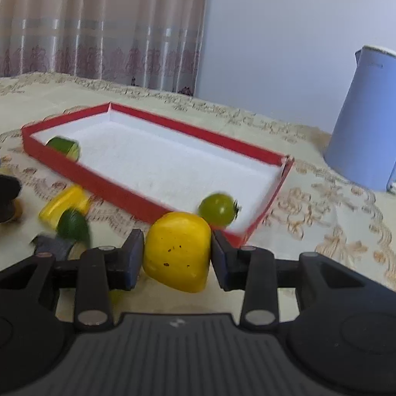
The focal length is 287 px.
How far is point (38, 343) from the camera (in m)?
0.04
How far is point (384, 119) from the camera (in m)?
0.36
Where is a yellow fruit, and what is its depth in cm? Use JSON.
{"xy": [178, 251], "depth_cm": 13.0}
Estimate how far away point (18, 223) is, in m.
0.24
